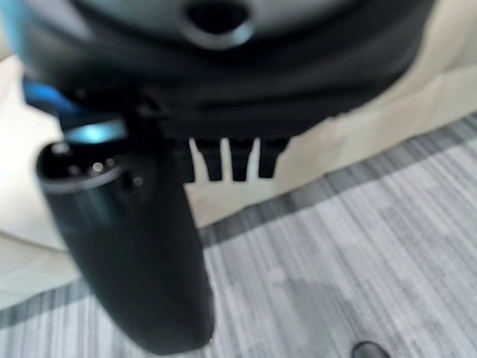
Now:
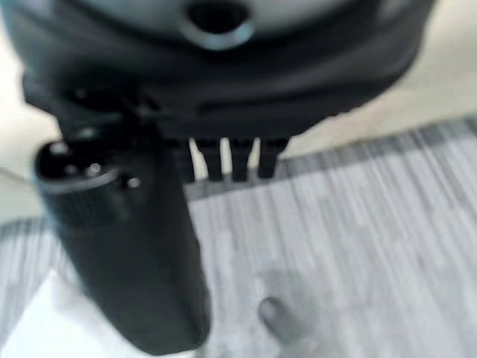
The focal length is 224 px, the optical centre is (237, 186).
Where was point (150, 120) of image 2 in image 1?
on the gripper
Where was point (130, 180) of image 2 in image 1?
on the gripper
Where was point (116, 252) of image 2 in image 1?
on the gripper
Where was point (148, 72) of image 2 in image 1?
on the gripper
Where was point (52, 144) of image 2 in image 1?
on the gripper
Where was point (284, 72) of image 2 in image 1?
on the gripper
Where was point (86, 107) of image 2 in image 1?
on the gripper
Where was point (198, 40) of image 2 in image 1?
on the gripper
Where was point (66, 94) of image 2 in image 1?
on the gripper
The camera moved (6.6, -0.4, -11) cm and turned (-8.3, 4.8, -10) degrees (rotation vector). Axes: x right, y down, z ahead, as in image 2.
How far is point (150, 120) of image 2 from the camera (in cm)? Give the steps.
Same point in image 1: it moves with the camera, so can't triangulate
Depth ~ 6.1 cm
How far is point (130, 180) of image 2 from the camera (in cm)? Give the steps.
Same point in image 1: it moves with the camera, so can't triangulate
Depth ~ 5.8 cm
